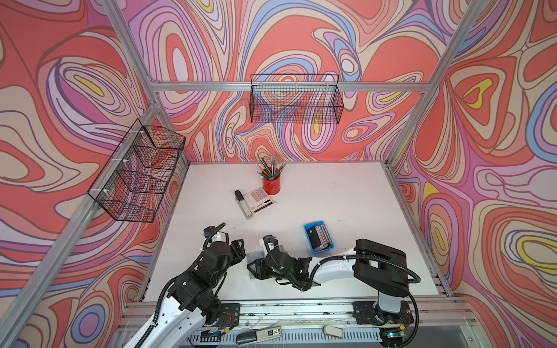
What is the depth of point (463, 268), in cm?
77.8
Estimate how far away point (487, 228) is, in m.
0.68
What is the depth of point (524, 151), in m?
0.58
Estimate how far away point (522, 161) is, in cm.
58.4
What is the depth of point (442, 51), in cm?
83.3
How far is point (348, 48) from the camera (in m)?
0.85
